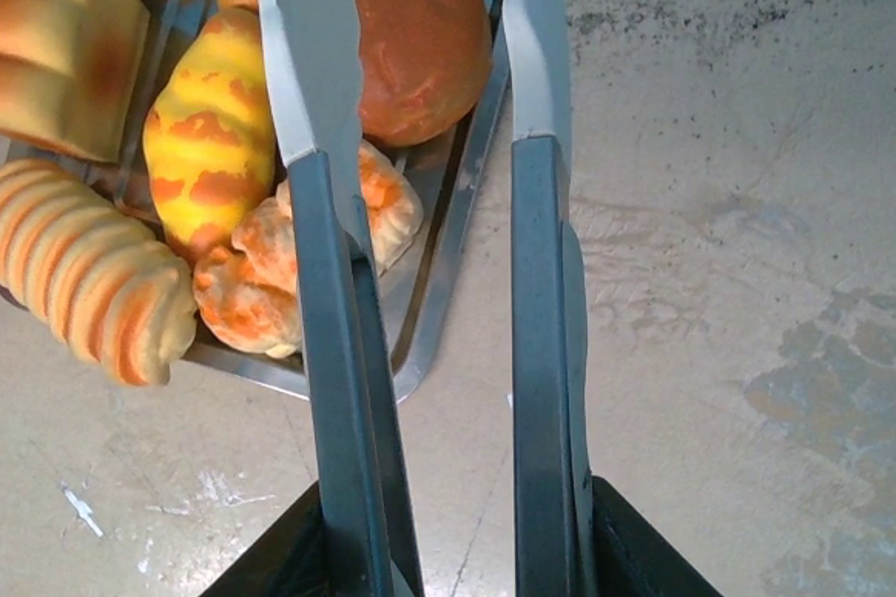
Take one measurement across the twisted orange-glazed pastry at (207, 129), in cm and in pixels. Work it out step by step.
True size ≈ 9.4 cm
Edges: (195, 42), (223, 242)
Size in the image = sqrt((223 - 195)^2 + (242 - 42)^2) = 202 px
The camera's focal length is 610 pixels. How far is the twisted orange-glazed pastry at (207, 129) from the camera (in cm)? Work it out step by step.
Depth = focal length * true size / size in the image = 610 * 9.4 / 202 = 28.4 cm
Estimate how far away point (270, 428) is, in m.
0.311
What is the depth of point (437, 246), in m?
0.295
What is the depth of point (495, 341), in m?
0.294
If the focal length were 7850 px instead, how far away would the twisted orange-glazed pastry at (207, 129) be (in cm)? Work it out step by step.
Depth = focal length * true size / size in the image = 7850 * 9.4 / 202 = 365.3 cm
